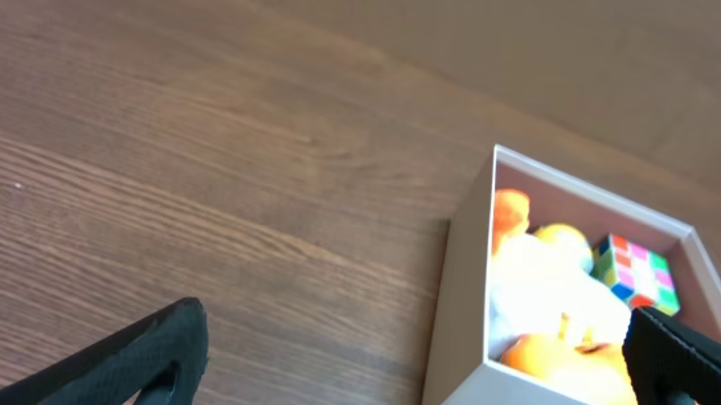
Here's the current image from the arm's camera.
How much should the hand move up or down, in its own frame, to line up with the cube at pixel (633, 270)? 15.9 centimeters down
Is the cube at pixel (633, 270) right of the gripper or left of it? right
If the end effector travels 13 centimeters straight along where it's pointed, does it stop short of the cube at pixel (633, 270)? yes
